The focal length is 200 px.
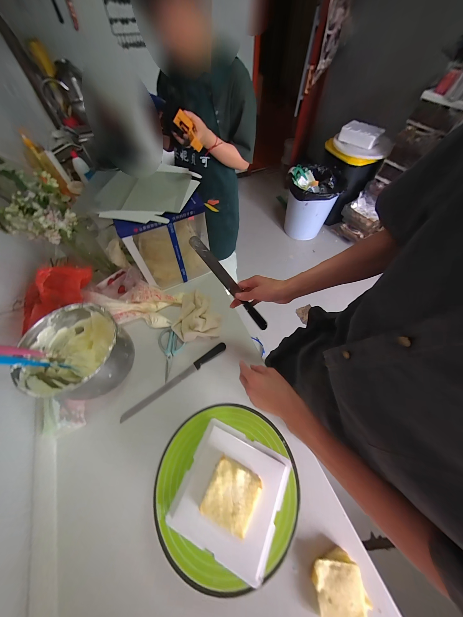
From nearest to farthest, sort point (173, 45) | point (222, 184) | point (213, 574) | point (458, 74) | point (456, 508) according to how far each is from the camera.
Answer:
1. point (456, 508)
2. point (213, 574)
3. point (173, 45)
4. point (222, 184)
5. point (458, 74)

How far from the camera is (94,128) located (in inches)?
57.45

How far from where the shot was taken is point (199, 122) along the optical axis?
66.1cm

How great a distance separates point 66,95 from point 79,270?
174.0 centimetres

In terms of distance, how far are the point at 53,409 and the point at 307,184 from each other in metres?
2.257

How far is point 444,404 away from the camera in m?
0.178

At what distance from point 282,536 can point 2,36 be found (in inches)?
101.94

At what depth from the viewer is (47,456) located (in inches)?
22.51

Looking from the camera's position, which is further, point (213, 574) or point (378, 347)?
point (213, 574)

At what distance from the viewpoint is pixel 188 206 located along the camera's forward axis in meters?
0.597

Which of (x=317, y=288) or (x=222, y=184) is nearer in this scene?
(x=317, y=288)

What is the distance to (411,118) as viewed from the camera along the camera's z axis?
54.70 inches

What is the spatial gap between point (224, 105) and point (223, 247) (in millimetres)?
622

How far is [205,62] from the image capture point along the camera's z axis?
67.0 centimetres

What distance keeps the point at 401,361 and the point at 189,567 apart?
497 mm

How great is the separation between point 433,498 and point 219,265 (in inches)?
18.05

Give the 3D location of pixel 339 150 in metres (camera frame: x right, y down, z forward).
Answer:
(0.941, -1.372, 1.733)

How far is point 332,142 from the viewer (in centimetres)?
172.7

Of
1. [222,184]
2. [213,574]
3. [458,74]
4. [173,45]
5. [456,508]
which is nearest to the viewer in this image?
[456,508]

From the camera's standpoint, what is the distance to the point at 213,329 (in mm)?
707

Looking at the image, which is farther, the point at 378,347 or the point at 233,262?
the point at 233,262

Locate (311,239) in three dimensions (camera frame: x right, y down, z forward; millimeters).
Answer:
(842, -728, 2106)

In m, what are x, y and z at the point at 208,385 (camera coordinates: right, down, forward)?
(-0.073, 0.248, 0.640)
